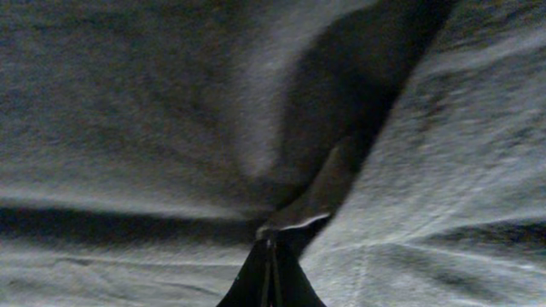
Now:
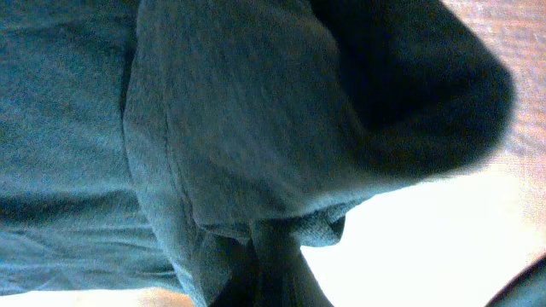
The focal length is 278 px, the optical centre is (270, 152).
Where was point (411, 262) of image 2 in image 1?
out of view
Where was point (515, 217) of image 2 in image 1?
out of view
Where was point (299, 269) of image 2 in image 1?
on the gripper
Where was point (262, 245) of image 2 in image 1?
on the gripper
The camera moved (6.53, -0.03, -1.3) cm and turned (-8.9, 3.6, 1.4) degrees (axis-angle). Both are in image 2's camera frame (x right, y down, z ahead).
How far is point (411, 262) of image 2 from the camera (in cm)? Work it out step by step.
In image 1: out of view, so can't triangulate
Depth: about 21.0 cm
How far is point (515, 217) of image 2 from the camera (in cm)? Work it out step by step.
In image 1: out of view, so can't triangulate
Depth: about 17.2 cm
